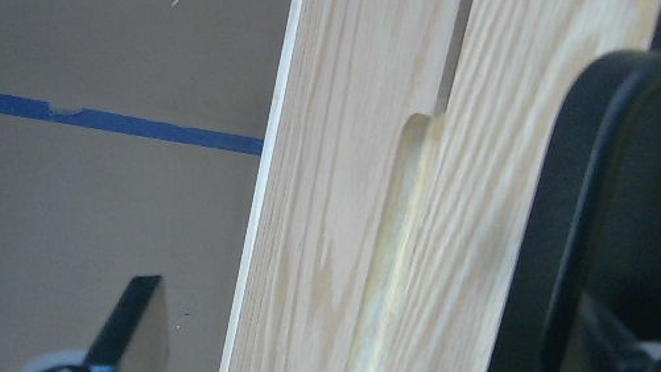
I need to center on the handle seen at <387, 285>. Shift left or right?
Right
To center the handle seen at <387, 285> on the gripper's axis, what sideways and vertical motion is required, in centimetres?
1.8 centimetres to the right, 2.8 centimetres down
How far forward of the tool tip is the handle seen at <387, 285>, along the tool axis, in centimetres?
6.7 centimetres
